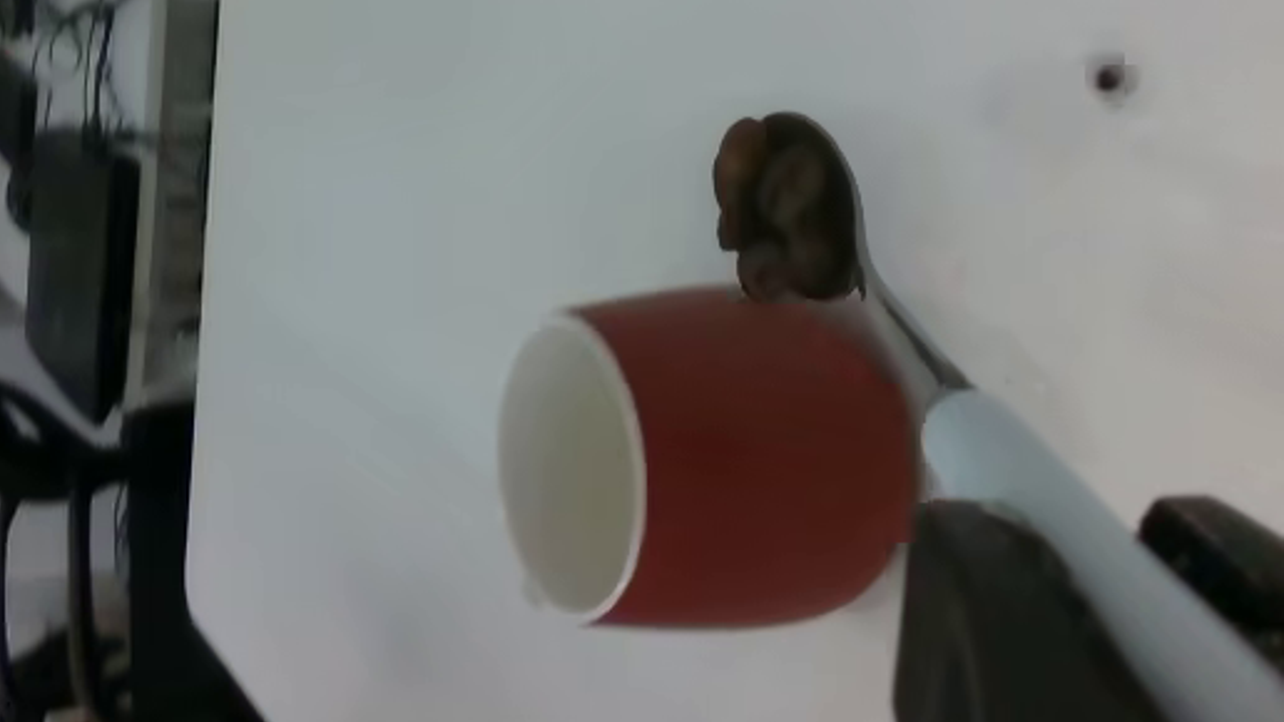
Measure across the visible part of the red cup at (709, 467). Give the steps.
True size ~ 8.5 cm
Edge pixels: (709, 287), (709, 628)
Apparent size = 628 - 287 = 341 px
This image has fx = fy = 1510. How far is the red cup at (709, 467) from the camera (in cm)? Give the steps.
Depth = focal length * true size / apparent size = 1510 * 8.5 / 341 = 37.6 cm
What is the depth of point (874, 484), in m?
0.376
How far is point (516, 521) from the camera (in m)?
0.406
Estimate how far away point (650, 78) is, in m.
0.499
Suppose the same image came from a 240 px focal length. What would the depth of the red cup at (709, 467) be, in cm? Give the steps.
Depth = focal length * true size / apparent size = 240 * 8.5 / 341 = 6.0 cm
